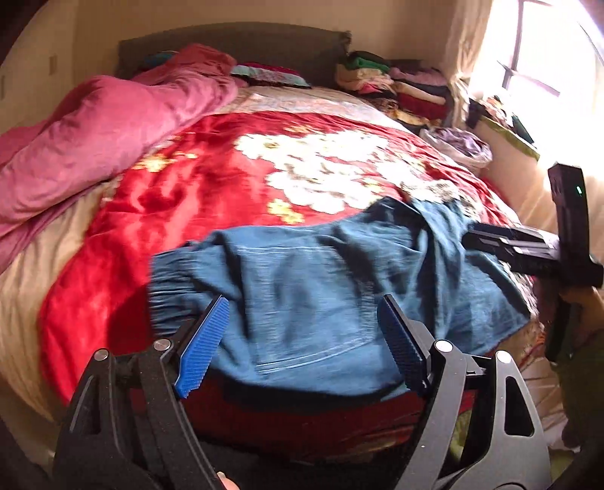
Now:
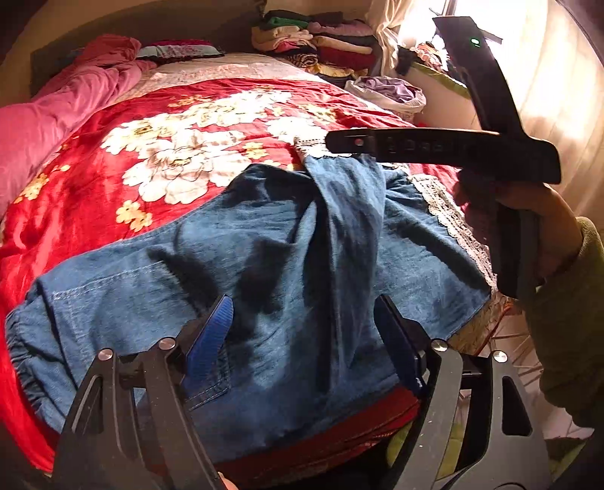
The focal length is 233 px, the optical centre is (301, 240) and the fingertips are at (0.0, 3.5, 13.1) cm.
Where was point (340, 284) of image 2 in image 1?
[441, 284]
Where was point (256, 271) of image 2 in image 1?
[398, 264]
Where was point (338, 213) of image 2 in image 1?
[441, 240]
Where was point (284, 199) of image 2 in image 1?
[401, 225]
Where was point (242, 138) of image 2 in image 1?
[362, 174]
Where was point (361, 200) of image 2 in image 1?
[452, 235]
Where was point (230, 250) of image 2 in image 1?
[383, 248]
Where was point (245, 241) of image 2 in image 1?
[390, 244]
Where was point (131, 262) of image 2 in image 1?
[304, 242]
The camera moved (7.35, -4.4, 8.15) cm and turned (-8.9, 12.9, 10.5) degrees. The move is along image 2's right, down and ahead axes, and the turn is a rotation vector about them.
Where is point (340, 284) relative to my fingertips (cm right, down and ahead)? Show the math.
In image 1: (441, 284)
Lens distortion: noticeable, but triangulation still works here
Corrected for the turn = (441, 284) rotated by (8.9, -12.9, -10.5) degrees = (378, 226)
Disparity in y = 226 − 284 = -58 px
Pixels from centre = 226 − 240 = -14 px
Depth = (focal length × move down − pixels from centre × move ahead) / disparity = (233 × (-4.4) − (-14) × 8.15) / (-58) = (-1025.2 − (-114.1)) / (-58) = -911.1 / (-58) = 15.7 cm
Right of the camera = (x − centre x) × depth / focal length = (340 − 301) × 15.7 / 233 = 2.6 cm
Down from the camera = (y − centre y) × depth / focal length = (284 − 240) × 15.7 / 233 = 3.0 cm
From the fingertips = (right, down, depth) − fingertips = (2.6, 3.0, 15.7) − (0.0, 3.5, 13.1) = (2.6, -0.5, 2.6) cm
Is that point where the fingertips would close? no
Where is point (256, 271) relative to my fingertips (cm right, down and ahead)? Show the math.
In image 1: (398, 264)
Lens distortion: too large to triangulate
Estimated depth ≈ 14.9 cm
Right of the camera = (x − centre x) × depth / focal length = (256 − 301) × 14.9 / 233 = -2.9 cm
Down from the camera = (y − centre y) × depth / focal length = (271 − 240) × 14.9 / 233 = 2.0 cm
From the fingertips = (right, down, depth) − fingertips = (-2.9, 2.0, 14.9) − (0.0, 3.5, 13.1) = (-2.9, -1.5, 1.8) cm
Is that point where the fingertips would close? no
